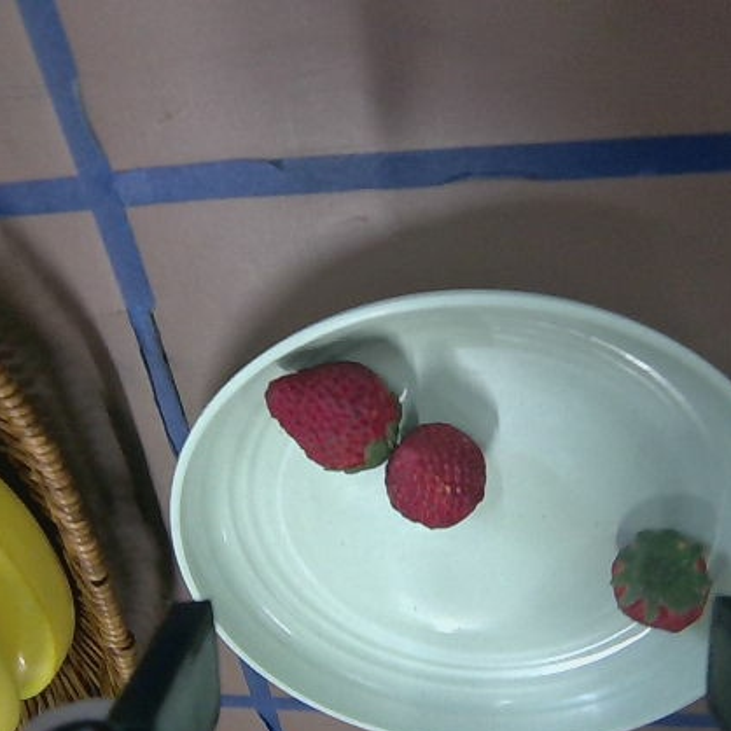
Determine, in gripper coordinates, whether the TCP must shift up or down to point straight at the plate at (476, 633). It's down in the gripper's frame.
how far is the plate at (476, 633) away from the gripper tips It's 6.1 in.
